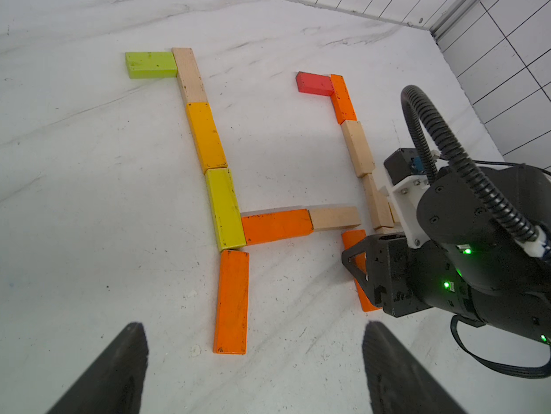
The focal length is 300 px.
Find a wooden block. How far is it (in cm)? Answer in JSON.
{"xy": [191, 86], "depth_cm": 38.7}
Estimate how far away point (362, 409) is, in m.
0.304
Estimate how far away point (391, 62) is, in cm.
61.6
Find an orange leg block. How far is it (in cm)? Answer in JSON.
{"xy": [232, 295], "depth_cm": 29.6}
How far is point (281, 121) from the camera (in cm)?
43.7
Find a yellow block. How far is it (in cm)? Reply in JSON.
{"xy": [218, 175], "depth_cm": 34.6}
